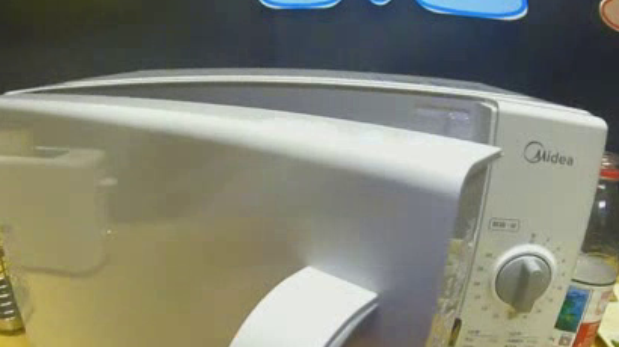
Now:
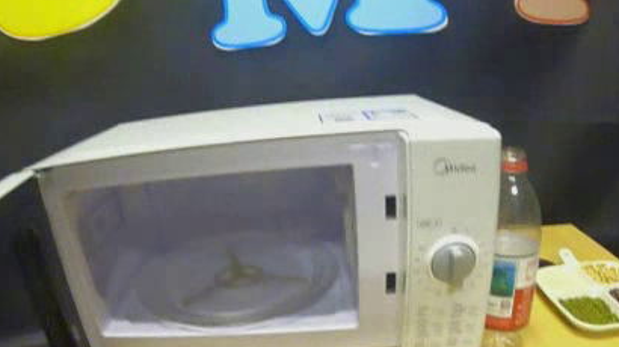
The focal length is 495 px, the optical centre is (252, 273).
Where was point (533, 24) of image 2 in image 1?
[616, 34]
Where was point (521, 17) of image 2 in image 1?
[604, 23]
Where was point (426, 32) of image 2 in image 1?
[501, 19]
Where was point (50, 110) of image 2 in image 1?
[69, 52]
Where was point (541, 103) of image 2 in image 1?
[611, 118]
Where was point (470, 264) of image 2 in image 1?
[543, 284]
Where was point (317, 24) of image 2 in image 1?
out of view
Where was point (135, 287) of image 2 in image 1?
hidden
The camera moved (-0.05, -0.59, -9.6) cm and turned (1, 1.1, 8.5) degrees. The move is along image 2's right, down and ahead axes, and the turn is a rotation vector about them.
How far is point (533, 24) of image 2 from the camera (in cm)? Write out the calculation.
Same point in image 1: (616, 34)
Lens distortion: too large to triangulate
Depth by eye: about 56.3 cm
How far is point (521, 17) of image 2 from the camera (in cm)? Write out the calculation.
Same point in image 1: (604, 23)
Lens distortion: too large to triangulate
Depth by eye: about 56.1 cm
